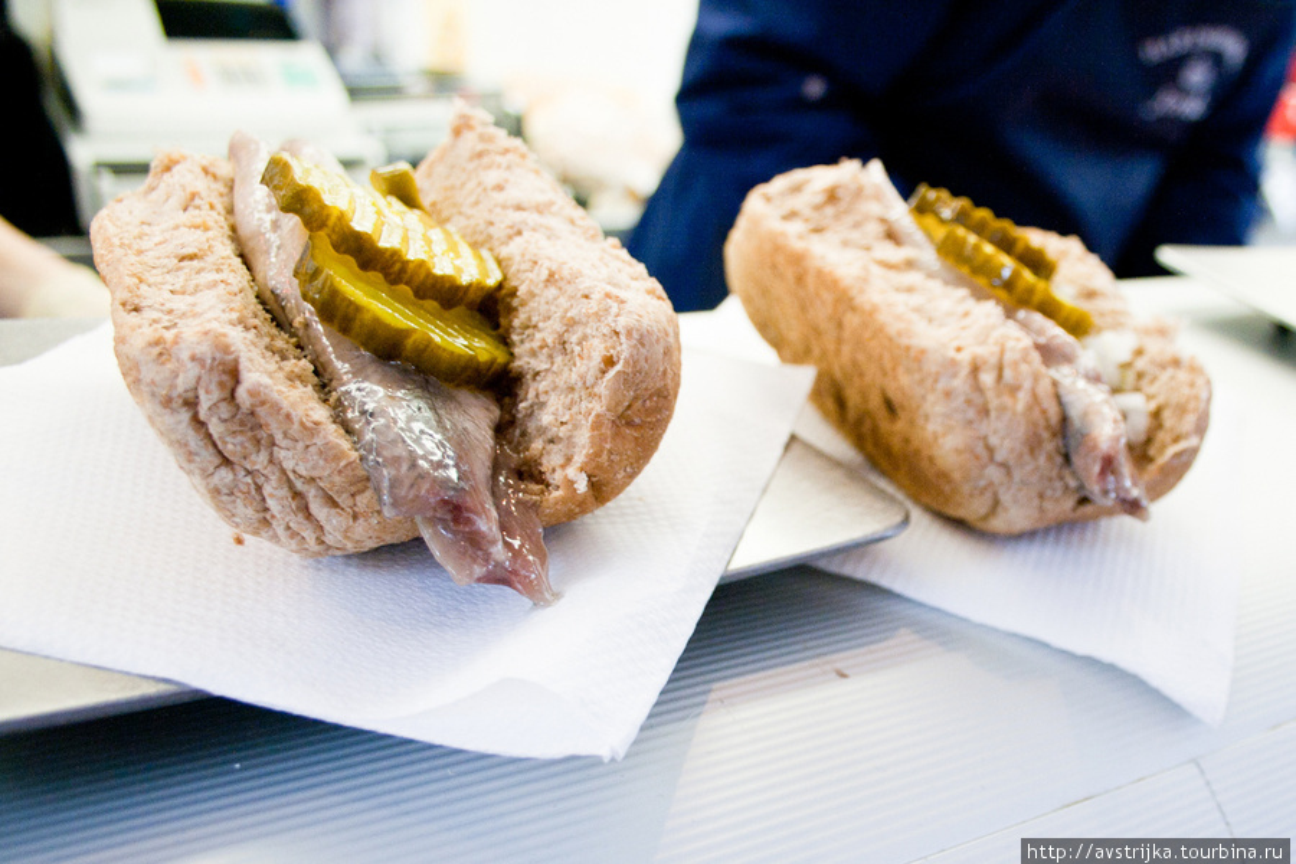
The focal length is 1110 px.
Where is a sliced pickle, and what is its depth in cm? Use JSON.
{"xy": [382, 234], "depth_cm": 20.4}
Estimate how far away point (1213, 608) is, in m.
0.239
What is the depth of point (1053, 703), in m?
0.216
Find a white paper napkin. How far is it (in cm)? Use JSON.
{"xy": [1069, 568], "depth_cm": 25.0}
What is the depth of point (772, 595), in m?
0.232
